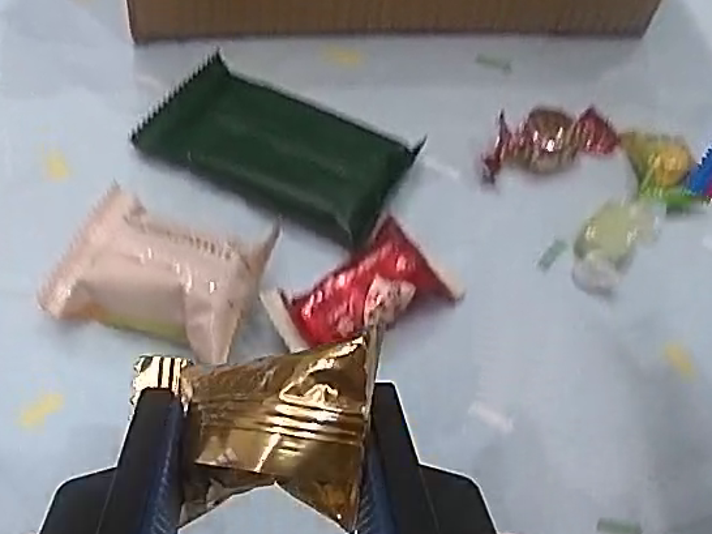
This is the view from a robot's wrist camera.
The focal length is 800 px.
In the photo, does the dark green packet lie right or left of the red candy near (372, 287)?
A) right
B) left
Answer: B
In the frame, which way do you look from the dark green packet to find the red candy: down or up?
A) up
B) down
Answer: B
